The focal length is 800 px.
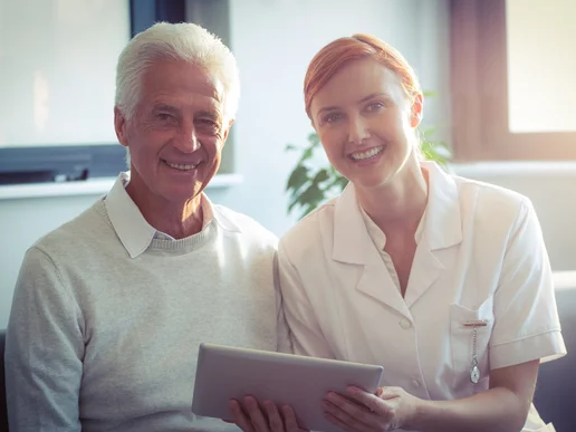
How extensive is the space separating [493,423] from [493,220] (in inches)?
16.7

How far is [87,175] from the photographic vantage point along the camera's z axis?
3.12 metres

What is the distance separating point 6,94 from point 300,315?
174 cm

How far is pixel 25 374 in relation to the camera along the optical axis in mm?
1503

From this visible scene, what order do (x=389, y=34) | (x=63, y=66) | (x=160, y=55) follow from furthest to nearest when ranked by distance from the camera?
(x=389, y=34)
(x=63, y=66)
(x=160, y=55)

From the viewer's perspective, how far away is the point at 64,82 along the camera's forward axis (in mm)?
3084

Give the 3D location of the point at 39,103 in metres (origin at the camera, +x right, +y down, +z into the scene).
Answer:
(-0.94, -0.43, 3.04)

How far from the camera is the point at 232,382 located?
143cm

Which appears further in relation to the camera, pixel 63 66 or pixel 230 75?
pixel 63 66

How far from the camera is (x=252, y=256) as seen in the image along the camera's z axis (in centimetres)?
180

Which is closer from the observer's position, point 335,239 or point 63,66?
point 335,239

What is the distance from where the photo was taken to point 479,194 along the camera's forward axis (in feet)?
5.80

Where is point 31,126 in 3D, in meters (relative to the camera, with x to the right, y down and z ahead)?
(-0.97, -0.34, 3.04)

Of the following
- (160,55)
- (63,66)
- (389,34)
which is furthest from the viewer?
(389,34)

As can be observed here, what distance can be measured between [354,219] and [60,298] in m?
0.66

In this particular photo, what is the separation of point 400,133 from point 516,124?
6.40 ft

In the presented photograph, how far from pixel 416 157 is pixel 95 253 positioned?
0.75 m

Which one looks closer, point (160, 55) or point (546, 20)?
point (160, 55)

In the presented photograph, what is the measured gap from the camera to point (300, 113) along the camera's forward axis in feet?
11.2

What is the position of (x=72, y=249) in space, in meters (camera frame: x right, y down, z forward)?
(-0.42, 0.07, 1.57)

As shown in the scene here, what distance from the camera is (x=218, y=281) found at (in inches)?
66.7

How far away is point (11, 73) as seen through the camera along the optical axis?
2.97m

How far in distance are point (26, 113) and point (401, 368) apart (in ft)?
6.44
